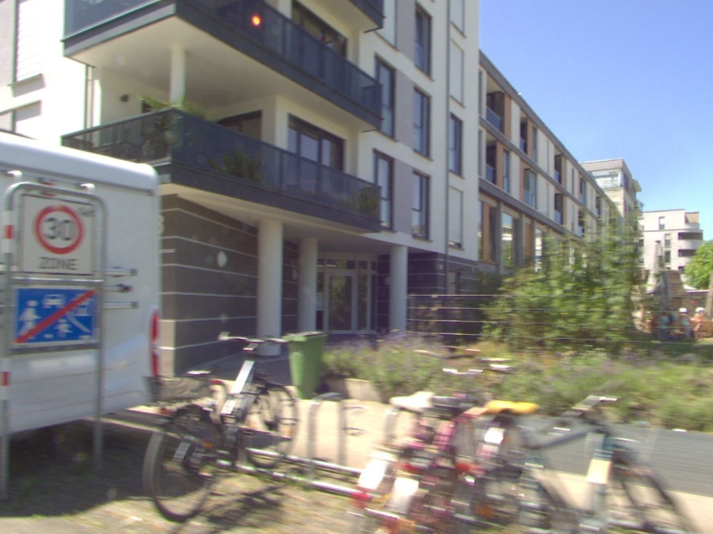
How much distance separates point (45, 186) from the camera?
478cm

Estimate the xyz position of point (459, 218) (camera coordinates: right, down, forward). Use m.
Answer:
(4.21, -1.89, 21.92)

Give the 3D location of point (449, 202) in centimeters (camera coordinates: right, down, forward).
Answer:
(363, -238, 2092)

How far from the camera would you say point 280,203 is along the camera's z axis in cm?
1181

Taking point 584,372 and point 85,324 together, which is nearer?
point 85,324

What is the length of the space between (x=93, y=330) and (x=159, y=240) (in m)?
1.38

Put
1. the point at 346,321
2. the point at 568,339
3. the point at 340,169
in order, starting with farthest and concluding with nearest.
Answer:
the point at 346,321 → the point at 340,169 → the point at 568,339

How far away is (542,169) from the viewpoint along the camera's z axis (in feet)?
116

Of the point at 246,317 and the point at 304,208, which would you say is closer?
the point at 304,208

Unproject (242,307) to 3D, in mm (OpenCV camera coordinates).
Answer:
(-2788, 983, 13643)

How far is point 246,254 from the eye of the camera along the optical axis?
13888mm

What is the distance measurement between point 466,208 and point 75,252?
1916 cm

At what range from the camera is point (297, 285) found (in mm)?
18339

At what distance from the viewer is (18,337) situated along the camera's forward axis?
165 inches

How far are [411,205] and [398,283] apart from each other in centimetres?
259

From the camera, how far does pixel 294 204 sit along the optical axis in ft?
40.0

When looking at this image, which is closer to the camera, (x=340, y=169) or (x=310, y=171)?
(x=340, y=169)

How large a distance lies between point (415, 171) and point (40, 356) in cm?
1533

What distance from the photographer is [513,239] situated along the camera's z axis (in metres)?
32.3

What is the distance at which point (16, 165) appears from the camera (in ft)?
15.3

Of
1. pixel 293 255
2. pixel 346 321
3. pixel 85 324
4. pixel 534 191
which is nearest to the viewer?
pixel 85 324

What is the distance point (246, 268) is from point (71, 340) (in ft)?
30.8

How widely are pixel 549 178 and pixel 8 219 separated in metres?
36.5
